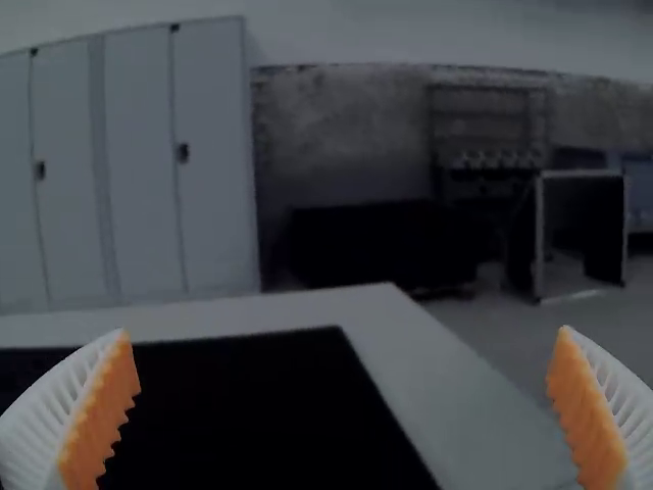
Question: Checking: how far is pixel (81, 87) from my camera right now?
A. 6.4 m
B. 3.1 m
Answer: B

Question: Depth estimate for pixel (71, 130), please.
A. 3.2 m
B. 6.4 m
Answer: A

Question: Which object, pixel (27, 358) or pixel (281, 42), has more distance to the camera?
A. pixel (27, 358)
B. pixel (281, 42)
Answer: B

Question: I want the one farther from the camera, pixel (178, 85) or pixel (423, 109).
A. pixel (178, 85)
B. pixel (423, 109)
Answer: B

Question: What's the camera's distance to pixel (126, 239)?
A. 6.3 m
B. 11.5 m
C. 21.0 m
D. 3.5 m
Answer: D

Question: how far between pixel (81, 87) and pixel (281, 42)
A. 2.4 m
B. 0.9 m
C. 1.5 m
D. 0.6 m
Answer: C

